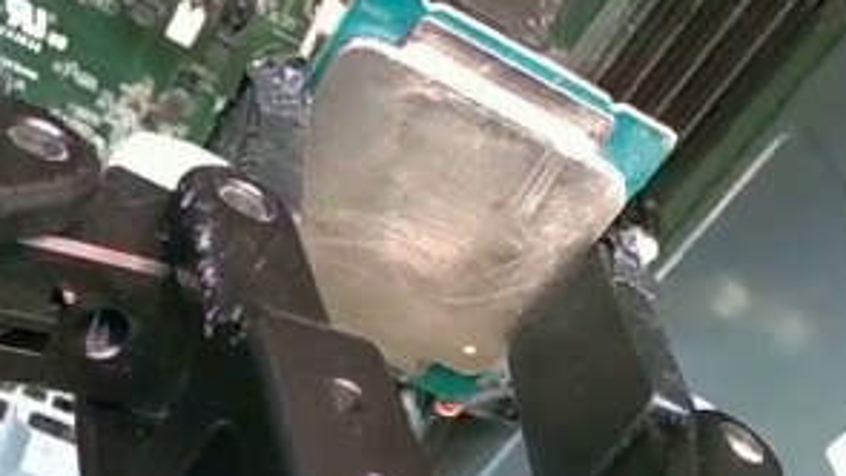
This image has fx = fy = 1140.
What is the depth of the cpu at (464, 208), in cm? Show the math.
Actual size ≈ 3.9 cm
Endpoints: (307, 116), (559, 265)
Size in pixels = √((559 - 307)² + (265 - 116)²) = 293 px
Depth = focal length × actual size / size in pixels = 1140 × 3.9 / 293 = 15.2 cm
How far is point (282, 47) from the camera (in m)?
0.295
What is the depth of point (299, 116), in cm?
13.6
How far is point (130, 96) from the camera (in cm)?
30.4
